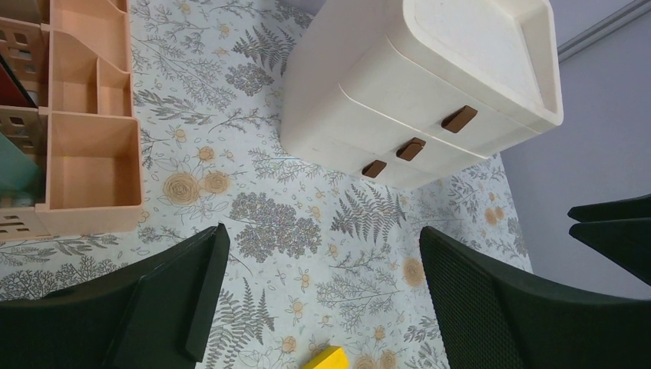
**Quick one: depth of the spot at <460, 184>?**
About 68.3 centimeters.

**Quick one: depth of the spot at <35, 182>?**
About 26.0 centimeters.

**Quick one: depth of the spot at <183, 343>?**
About 10.3 centimeters.

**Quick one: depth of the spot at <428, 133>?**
About 40.7 centimeters.

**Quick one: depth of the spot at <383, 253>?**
About 51.1 centimeters.

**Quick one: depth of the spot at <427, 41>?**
About 28.8 centimeters.

